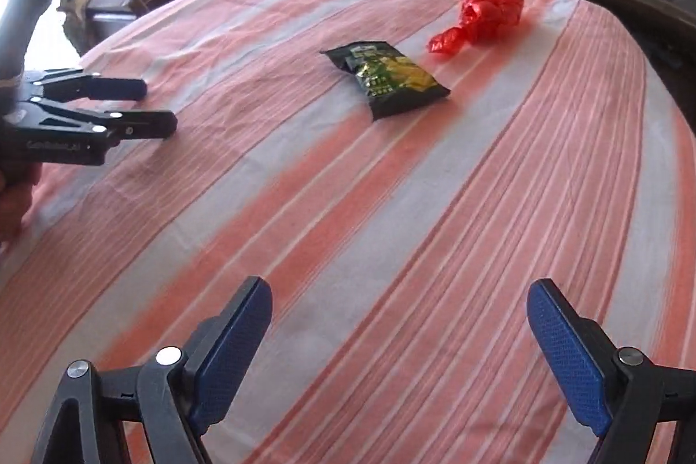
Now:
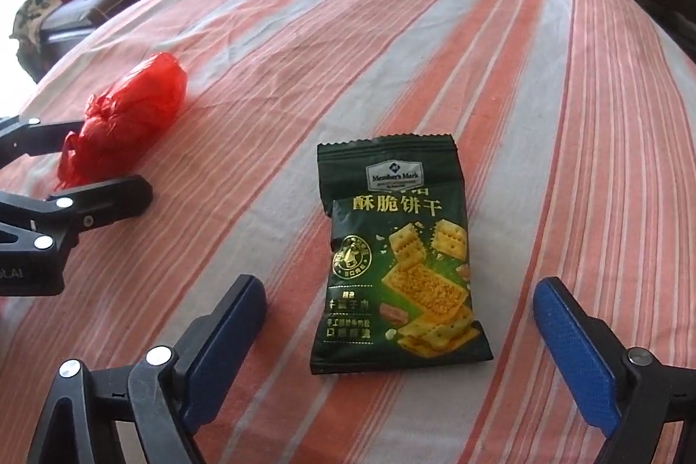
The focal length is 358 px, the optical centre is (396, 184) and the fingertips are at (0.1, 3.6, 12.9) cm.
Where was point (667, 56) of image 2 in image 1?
[648, 108]
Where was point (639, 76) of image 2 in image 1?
[594, 132]
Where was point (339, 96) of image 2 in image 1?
[273, 132]
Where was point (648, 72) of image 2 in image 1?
[609, 128]
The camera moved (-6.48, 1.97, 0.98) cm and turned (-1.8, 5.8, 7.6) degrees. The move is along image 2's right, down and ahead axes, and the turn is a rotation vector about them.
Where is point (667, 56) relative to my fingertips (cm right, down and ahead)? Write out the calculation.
Same point in image 1: (648, 108)
Lens distortion: too large to triangulate
Estimated depth ~ 20.5 cm
Right of the camera ~ 21.0 cm
Down from the camera ~ -10.0 cm
Offset = (right, down, depth) - fingertips = (21.0, -10.0, 20.5) - (0.1, 3.6, 12.9) = (20.9, -13.6, 7.6) cm
If I closed now, would that point be between the fingertips? no
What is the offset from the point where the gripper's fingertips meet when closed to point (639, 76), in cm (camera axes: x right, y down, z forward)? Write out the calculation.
Same point in image 1: (594, 132)
Lens distortion: too large to triangulate
Estimated depth ~ 18.4 cm
Right of the camera ~ 15.6 cm
Down from the camera ~ -7.0 cm
Offset = (right, down, depth) - fingertips = (15.6, -7.0, 18.4) - (0.1, 3.6, 12.9) = (15.5, -10.6, 5.5) cm
If I closed now, would that point be between the fingertips? no
